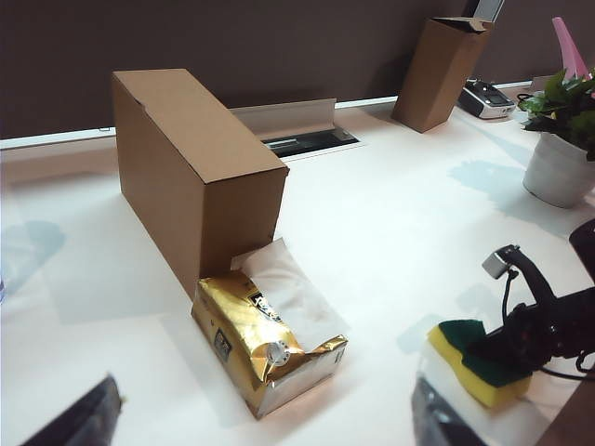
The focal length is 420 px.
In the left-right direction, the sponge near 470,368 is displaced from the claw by 0.191 metres to the right.
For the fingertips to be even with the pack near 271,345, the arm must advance 0.216 metres.
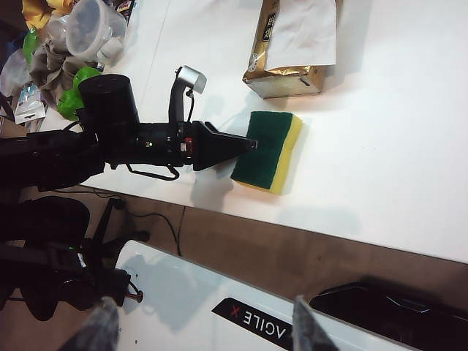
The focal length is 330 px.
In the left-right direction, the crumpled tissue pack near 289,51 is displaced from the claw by 0.064 metres to the right.
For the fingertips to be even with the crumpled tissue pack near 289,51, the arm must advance 0.367 metres.
